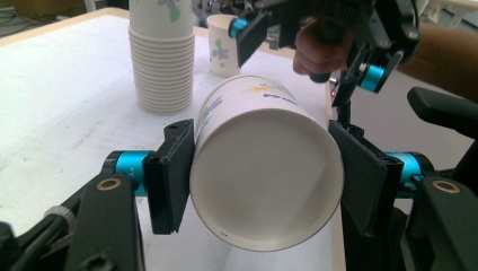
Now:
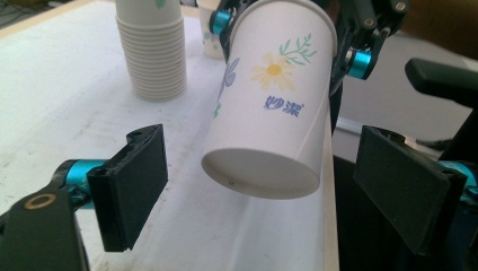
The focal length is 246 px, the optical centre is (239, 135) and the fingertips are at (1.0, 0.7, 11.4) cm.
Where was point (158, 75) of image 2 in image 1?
[165, 87]
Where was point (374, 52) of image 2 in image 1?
[387, 69]
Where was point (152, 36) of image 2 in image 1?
[163, 49]
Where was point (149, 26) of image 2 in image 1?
[161, 39]
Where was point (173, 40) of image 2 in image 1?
[183, 54]
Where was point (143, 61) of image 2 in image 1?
[152, 73]
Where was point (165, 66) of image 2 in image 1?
[173, 79]
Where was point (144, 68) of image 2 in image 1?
[152, 80]
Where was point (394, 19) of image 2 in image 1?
[407, 45]
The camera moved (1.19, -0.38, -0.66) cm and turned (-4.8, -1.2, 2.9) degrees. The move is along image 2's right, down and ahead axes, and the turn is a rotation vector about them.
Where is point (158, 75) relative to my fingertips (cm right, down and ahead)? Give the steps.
Same point in image 1: (165, 87)
Lens distortion: small
Without the rotation = (165, 87) rotated by (4.8, 1.2, -2.9) degrees = (166, 69)
Disparity in x = 166 - 158 = 8 px, too small to triangulate
Depth: about 28.6 cm
Right of the camera = (x - centre x) * depth / focal length = (158 - 239) * 28.6 / 246 = -9.4 cm
Down from the camera = (y - centre y) * depth / focal length = (75 - 135) * 28.6 / 246 = -7.0 cm
Offset = (right, down, depth) - fingertips = (-9.4, -7.0, 28.6) - (1.0, 0.7, 11.4) = (-10.4, -7.7, 17.2) cm
If I closed now, would that point be between the fingertips? no
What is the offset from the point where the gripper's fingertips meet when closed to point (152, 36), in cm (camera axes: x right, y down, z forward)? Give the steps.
Same point in image 1: (163, 49)
Lens distortion: small
Without the rotation = (163, 49) rotated by (4.8, 1.2, -2.9) degrees = (161, 30)
Disparity in x = 161 - 152 = 9 px, too small to triangulate
Depth: about 25.5 cm
Right of the camera = (x - centre x) * depth / focal length = (152 - 239) * 25.5 / 246 = -9.0 cm
Down from the camera = (y - centre y) * depth / focal length = (36 - 135) * 25.5 / 246 = -10.3 cm
Offset = (right, down, depth) - fingertips = (-9.0, -10.3, 25.5) - (1.0, 0.7, 11.4) = (-10.0, -11.0, 14.1) cm
If I closed now, would that point be between the fingertips? no
